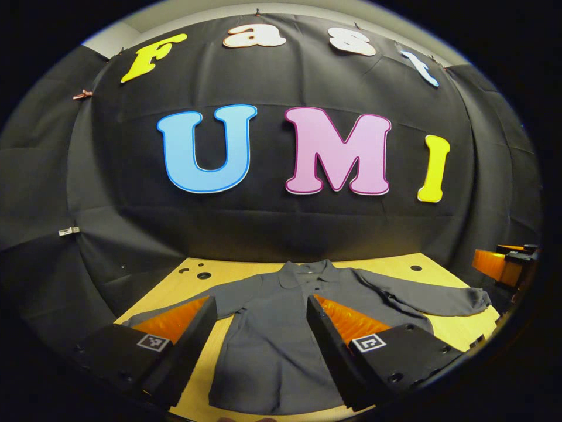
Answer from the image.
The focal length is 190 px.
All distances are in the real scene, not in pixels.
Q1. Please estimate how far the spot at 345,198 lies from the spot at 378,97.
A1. 0.417 meters

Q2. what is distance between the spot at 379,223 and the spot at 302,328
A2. 0.475 meters

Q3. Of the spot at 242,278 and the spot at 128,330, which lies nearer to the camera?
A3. the spot at 128,330

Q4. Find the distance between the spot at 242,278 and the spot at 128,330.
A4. 0.562 meters

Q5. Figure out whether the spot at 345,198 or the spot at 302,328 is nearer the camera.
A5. the spot at 302,328

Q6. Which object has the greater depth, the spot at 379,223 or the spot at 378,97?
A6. the spot at 379,223

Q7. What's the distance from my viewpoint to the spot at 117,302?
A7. 0.471 meters

